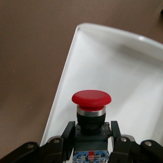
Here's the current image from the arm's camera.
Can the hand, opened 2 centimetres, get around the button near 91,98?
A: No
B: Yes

A

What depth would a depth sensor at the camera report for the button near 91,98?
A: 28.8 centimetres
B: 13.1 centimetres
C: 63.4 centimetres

B

